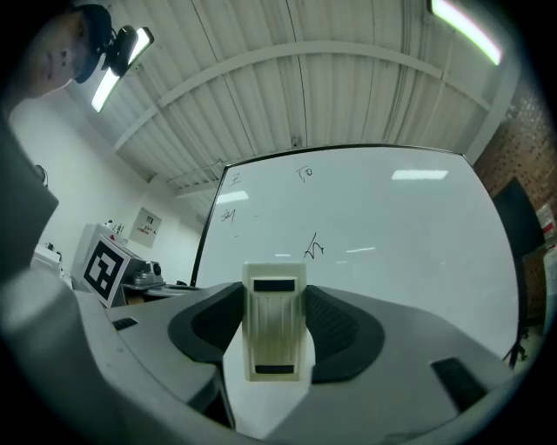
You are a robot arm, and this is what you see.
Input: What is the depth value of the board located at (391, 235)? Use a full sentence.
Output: As far as I can tell, the board located at (391, 235) is 0.244 metres from the camera.
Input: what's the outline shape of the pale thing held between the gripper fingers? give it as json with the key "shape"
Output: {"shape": "rectangle"}
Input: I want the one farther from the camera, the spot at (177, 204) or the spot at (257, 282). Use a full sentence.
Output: Between the spot at (177, 204) and the spot at (257, 282), the one lying at greater depth is the spot at (177, 204).
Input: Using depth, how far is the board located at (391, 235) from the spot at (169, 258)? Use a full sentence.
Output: The distance of the board located at (391, 235) from the spot at (169, 258) is about 2.966 metres.
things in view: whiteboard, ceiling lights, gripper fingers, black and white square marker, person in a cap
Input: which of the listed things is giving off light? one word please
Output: lights
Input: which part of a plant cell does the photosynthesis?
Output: the chloroplasts
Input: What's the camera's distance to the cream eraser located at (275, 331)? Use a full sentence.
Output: Along the camera's viewing axis, the cream eraser located at (275, 331) is 0.081 metres out.
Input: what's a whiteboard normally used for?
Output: it's for writing or drawing things with markers that can be wiped off later.
